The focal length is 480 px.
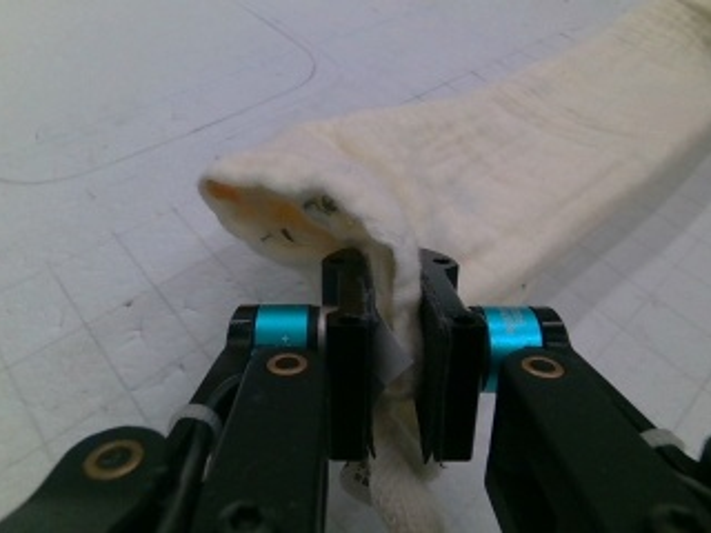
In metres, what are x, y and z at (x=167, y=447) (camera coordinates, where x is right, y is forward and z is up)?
(-0.023, 0.057, -0.022)

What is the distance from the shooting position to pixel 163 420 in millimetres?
111

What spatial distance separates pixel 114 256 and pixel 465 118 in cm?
12.9

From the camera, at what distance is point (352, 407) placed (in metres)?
0.078

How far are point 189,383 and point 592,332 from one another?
0.113 meters

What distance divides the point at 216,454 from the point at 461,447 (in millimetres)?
43

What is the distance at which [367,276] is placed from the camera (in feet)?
0.313

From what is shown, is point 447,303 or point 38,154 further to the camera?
point 38,154

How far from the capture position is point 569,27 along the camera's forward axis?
0.908 feet

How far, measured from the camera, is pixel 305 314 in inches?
3.26

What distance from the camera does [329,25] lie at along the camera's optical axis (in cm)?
24.6

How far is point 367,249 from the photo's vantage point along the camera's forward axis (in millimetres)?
101

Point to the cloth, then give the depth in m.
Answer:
(487,167), 0.168 m

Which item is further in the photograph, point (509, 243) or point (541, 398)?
point (509, 243)

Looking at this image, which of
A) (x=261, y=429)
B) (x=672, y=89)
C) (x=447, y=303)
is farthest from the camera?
(x=672, y=89)

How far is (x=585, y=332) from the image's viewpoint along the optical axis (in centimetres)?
14.3

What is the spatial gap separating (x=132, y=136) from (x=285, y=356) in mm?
142

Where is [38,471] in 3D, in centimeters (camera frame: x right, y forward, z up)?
(-6.9, 10.1, -4.5)
